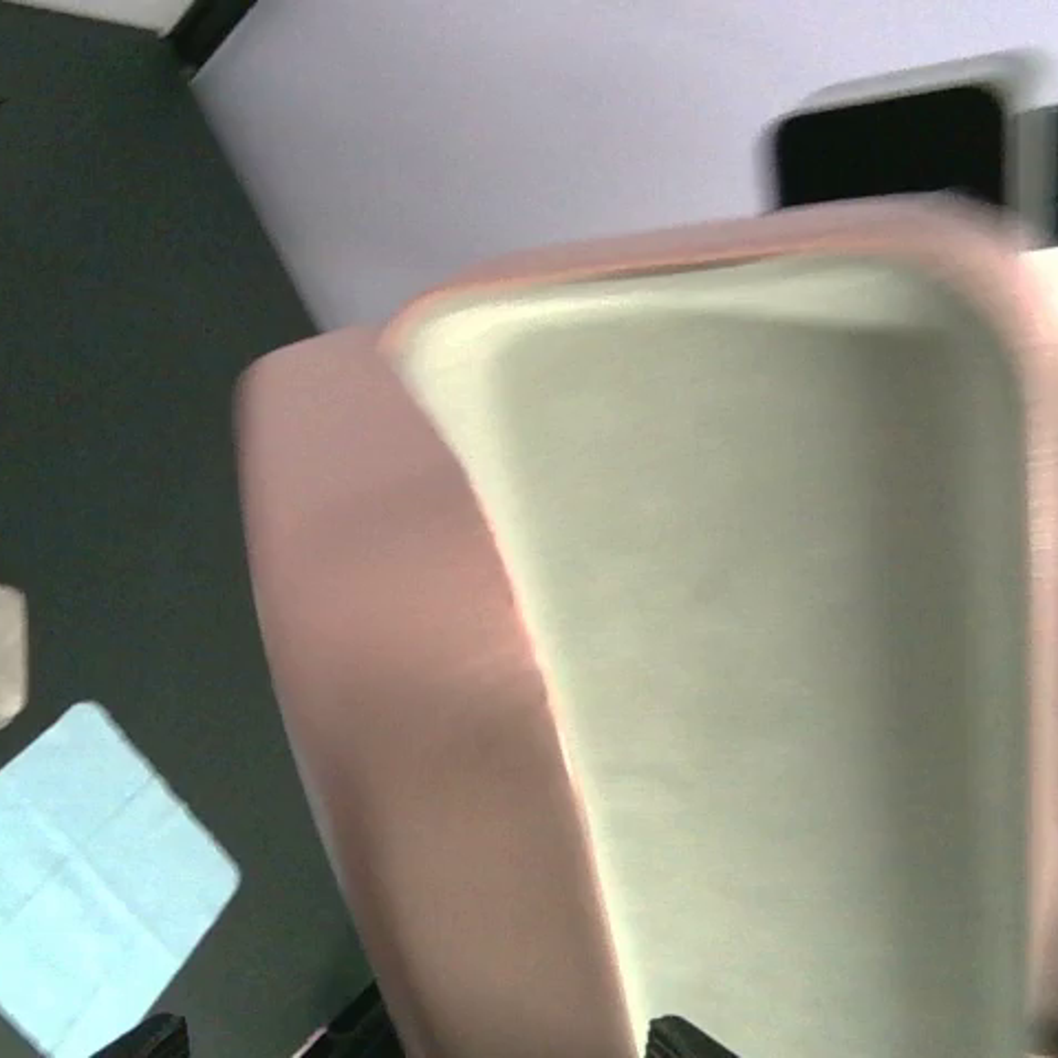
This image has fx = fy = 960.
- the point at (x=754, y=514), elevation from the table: 439 mm.
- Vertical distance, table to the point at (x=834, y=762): 430 mm.
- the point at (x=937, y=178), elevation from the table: 460 mm.
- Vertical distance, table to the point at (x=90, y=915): 0 mm.
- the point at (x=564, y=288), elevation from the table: 435 mm.
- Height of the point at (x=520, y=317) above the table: 429 mm.
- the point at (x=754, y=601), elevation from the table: 433 mm.
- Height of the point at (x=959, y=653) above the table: 449 mm.
